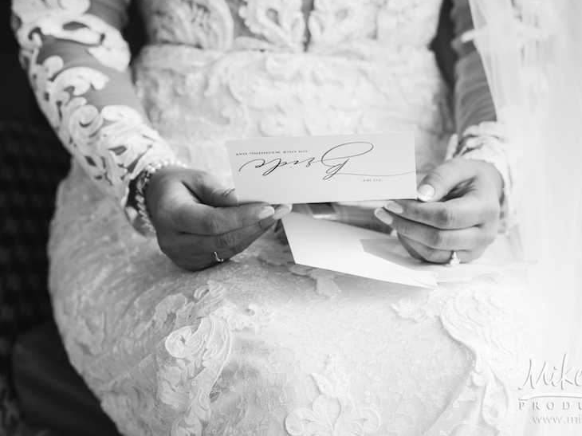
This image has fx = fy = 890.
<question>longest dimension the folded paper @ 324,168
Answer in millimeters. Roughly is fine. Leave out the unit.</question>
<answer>129</answer>
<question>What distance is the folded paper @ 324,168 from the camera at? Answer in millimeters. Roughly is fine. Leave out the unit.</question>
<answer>628</answer>
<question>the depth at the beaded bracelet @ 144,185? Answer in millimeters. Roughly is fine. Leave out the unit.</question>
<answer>751</answer>
